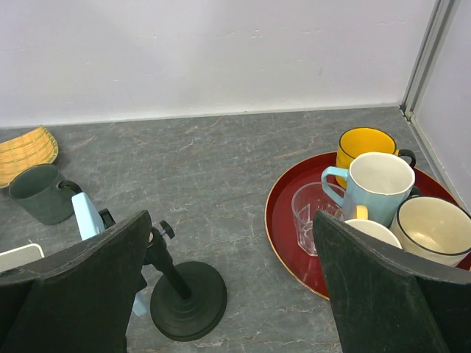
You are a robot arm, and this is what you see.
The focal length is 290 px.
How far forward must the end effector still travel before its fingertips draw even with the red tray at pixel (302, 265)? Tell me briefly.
97 mm forward.
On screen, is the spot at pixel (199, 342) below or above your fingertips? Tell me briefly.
In the photo, the spot at pixel (199, 342) is below the fingertips.
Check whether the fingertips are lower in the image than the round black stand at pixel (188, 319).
No.
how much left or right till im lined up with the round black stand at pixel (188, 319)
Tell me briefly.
Something like 60 mm to the left.
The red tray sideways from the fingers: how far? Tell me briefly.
Roughly 104 mm to the right.
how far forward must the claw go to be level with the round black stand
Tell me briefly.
Around 24 mm forward.
